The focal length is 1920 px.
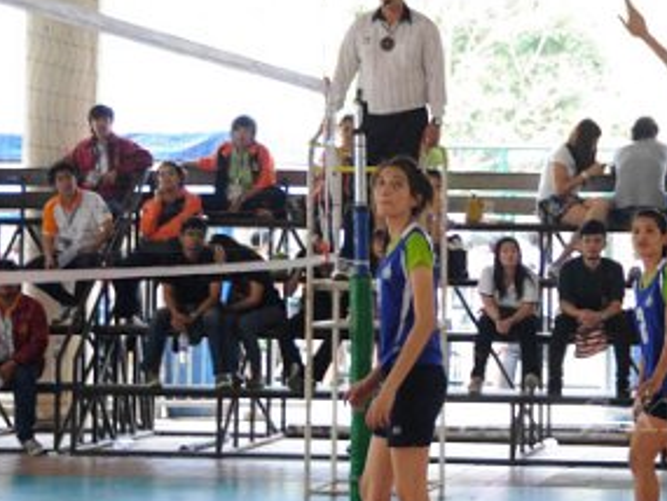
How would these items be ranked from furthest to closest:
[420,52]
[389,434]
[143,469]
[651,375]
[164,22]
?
1. [164,22]
2. [143,469]
3. [420,52]
4. [651,375]
5. [389,434]

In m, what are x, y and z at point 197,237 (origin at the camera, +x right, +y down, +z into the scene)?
(-0.93, -0.09, 13.38)

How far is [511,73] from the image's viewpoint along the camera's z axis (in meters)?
37.7

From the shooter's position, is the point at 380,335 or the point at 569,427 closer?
the point at 380,335

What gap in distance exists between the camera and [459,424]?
16.6 meters

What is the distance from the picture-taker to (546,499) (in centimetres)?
1153

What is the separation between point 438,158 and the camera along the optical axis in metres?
11.0

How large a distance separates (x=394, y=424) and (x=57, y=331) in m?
7.96

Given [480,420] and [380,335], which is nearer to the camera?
[380,335]

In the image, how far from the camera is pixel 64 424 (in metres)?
15.5

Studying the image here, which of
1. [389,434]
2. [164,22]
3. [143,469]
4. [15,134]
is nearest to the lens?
[389,434]

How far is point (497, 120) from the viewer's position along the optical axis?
38.0 m

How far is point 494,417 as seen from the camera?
1833cm

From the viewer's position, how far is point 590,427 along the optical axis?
15513 millimetres

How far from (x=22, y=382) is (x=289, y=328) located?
1926 millimetres

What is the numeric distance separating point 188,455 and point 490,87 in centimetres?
2485

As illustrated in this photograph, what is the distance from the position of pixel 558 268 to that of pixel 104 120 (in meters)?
3.53

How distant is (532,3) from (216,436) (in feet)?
80.3

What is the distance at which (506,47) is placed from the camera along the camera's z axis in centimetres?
3772

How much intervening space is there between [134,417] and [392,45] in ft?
20.5

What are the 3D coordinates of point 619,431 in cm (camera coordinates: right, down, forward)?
(209, 133, 1406)

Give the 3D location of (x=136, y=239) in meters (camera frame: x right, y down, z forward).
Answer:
(-1.43, -0.08, 14.13)

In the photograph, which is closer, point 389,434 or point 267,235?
point 389,434
